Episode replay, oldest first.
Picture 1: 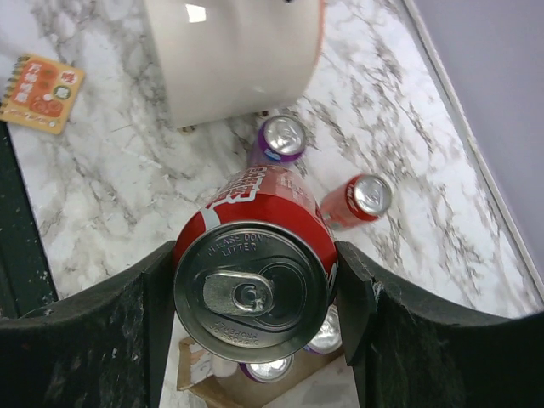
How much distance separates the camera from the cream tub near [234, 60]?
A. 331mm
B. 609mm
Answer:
A
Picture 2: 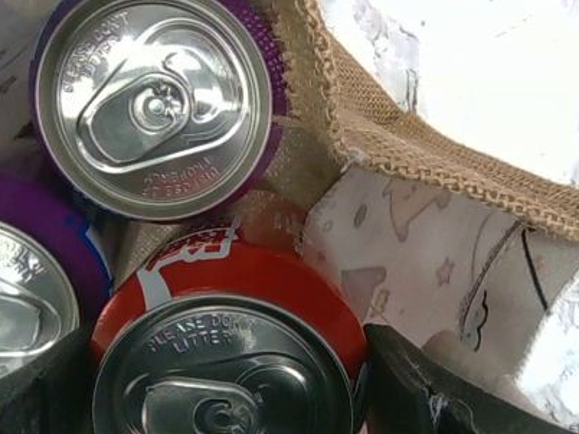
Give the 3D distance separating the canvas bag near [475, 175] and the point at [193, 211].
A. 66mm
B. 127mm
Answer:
A
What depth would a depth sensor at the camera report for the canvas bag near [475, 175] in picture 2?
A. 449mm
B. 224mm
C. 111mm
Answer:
C
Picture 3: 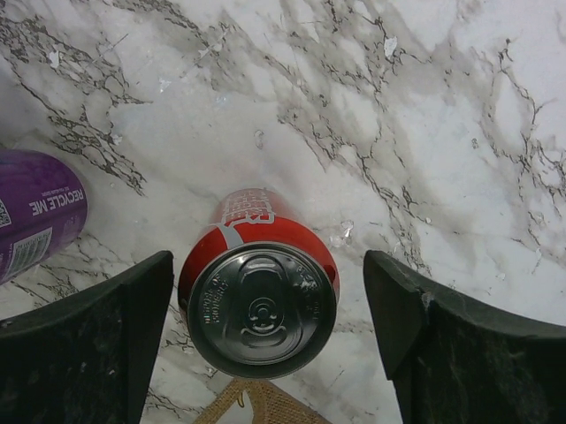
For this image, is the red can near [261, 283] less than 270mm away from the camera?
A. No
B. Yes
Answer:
B
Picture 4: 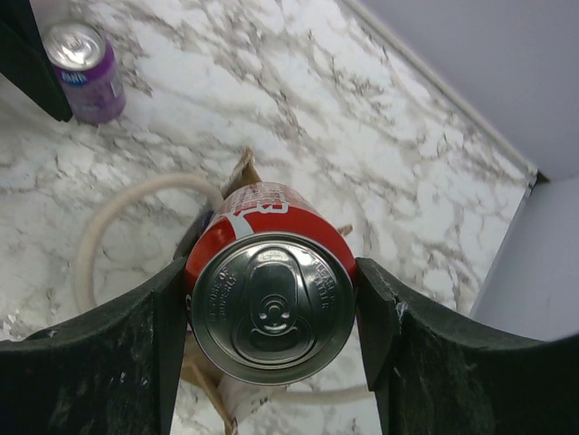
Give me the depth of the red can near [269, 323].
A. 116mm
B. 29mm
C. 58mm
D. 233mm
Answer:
A
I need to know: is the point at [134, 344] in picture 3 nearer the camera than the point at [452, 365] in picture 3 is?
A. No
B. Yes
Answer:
A
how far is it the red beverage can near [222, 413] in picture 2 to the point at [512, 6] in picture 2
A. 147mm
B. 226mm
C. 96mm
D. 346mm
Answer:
B
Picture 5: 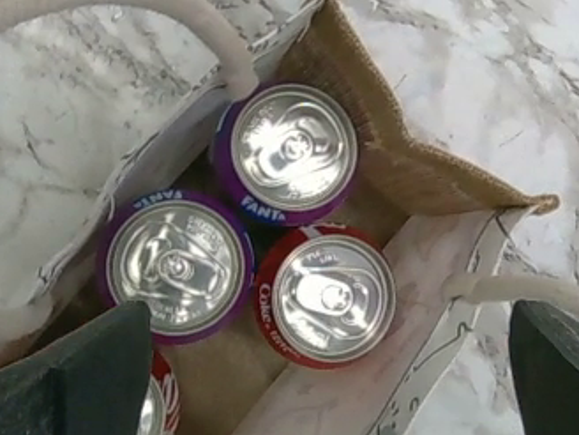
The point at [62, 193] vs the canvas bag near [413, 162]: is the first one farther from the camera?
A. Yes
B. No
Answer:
A
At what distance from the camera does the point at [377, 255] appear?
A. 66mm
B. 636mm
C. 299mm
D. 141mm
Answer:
C
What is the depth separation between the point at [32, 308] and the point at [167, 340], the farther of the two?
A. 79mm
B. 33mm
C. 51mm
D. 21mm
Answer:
C
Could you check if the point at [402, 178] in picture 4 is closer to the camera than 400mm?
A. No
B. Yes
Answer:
A
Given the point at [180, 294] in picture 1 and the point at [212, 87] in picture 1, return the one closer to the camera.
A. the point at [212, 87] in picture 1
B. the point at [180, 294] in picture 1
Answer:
B
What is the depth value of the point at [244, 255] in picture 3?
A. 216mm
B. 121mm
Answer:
B
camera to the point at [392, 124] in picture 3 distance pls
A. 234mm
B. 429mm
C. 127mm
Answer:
A
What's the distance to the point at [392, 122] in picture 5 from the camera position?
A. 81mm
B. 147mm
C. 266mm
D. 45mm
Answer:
C
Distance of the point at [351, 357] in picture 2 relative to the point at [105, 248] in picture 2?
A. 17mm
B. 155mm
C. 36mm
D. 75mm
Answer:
D
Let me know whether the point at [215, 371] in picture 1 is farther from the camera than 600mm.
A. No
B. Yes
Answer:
A
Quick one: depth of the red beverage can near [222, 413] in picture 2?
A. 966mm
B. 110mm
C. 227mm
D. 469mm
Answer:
B
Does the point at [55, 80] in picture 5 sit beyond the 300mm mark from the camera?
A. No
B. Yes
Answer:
B
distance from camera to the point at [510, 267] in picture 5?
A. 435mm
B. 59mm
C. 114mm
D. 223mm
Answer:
A
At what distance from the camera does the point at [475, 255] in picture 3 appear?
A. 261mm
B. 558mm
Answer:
A
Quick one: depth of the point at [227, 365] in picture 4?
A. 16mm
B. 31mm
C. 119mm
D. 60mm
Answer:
C
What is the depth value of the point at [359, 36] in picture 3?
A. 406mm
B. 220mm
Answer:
B
